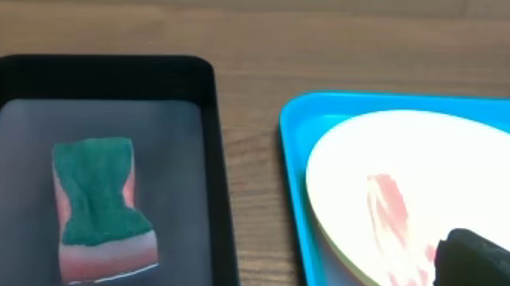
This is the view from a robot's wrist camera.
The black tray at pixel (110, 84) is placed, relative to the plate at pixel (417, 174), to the left in this shot.
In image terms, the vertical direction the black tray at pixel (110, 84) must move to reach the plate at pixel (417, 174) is down.
